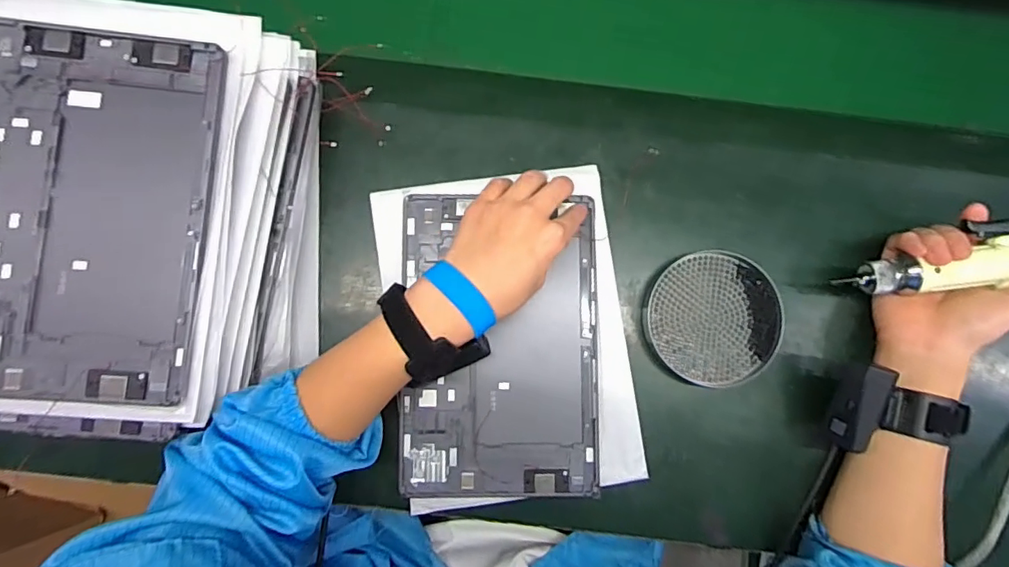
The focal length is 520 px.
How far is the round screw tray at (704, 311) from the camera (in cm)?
45.3
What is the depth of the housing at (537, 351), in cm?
44.6
